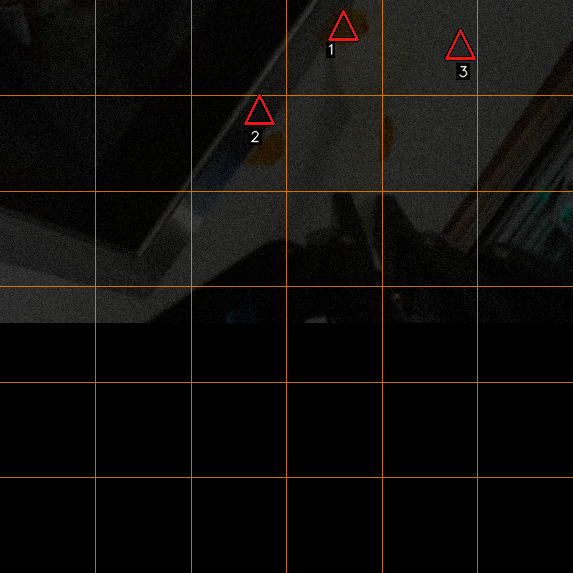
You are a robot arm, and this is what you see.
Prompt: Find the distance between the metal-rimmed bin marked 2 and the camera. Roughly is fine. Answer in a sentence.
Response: The camera sees the metal-rimmed bin marked 2 at a depth of 7 in.

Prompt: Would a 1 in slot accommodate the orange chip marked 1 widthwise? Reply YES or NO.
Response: YES

